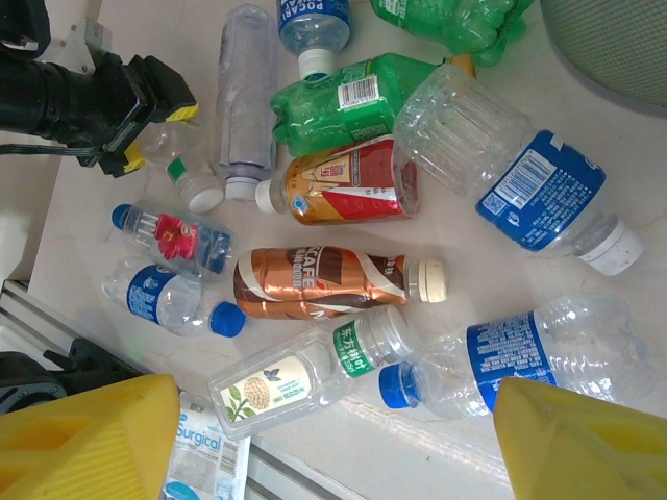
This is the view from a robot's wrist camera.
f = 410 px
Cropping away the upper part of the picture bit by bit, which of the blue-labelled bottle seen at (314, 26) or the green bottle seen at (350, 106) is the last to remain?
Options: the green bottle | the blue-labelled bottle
the green bottle
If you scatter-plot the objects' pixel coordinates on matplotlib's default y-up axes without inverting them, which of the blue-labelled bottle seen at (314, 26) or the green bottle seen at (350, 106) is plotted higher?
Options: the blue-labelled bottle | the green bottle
the green bottle
